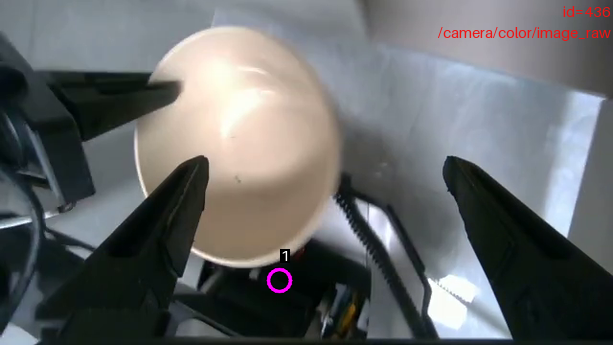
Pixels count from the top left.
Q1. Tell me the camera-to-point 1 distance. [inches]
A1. The depth of point 1 is 22.6 in.

